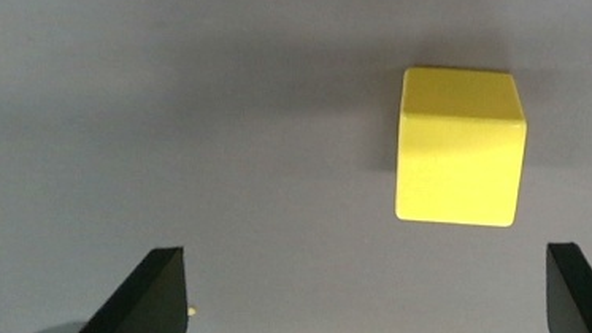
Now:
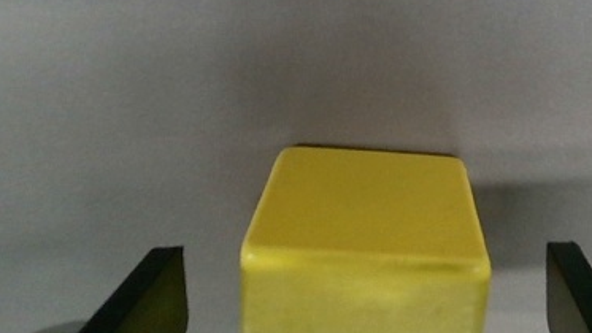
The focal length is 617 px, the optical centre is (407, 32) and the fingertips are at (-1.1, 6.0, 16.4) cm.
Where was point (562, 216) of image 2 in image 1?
[580, 102]
